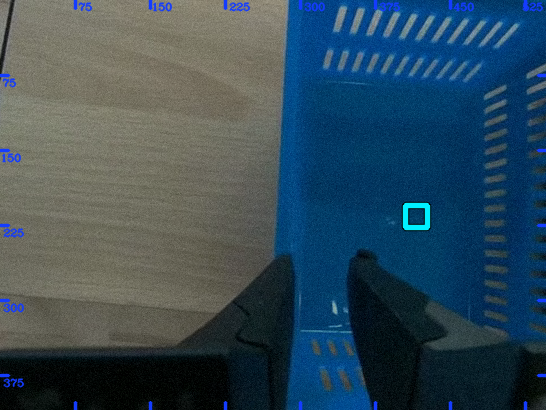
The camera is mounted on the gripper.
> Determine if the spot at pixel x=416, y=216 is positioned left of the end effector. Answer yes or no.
no
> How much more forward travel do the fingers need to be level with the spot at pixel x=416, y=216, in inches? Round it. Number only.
3
